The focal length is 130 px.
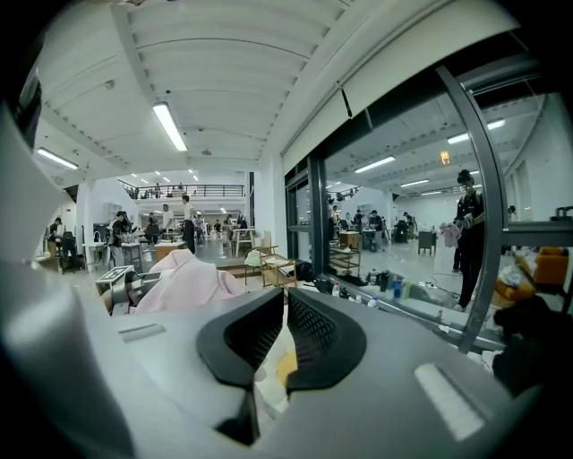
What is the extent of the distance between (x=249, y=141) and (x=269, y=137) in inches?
16.63

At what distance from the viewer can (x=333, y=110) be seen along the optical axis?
3.630 feet

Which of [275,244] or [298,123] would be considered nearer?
[298,123]

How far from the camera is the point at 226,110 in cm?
154.6

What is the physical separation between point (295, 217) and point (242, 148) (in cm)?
194.3

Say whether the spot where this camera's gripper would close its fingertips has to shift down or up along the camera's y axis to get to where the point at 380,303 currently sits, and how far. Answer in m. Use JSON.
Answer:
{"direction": "down", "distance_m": 0.605}

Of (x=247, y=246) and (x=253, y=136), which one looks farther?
(x=247, y=246)

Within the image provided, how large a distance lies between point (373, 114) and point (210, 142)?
9.115ft

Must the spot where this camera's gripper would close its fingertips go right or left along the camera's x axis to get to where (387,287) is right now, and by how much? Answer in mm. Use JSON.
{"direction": "right", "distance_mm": 1078}

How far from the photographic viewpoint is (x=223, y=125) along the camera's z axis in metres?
1.88

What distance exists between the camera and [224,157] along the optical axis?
300.1 cm

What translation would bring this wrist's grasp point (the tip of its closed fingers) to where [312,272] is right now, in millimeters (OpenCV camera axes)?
(343, 573, 1630)

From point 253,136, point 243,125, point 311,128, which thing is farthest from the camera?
point 253,136

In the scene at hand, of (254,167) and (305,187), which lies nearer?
(305,187)

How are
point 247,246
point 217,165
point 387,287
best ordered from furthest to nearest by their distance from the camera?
point 247,246
point 217,165
point 387,287

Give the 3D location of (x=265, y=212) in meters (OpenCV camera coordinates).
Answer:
(-0.484, -0.296, 3.047)

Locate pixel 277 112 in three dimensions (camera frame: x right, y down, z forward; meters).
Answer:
(-0.148, -1.734, 1.720)

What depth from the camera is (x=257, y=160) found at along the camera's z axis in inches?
131.77

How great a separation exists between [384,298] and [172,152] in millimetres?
4326

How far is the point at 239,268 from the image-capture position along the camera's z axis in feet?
9.80

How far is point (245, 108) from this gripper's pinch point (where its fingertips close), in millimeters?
2380

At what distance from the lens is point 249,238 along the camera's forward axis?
11.838 ft

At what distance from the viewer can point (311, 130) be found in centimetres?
151.9

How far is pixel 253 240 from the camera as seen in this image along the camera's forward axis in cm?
352.1

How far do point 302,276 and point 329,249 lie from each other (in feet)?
1.66

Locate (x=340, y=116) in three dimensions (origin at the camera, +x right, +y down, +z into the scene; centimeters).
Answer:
(50.8, -102.8, 102.9)

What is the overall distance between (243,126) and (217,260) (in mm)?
3050
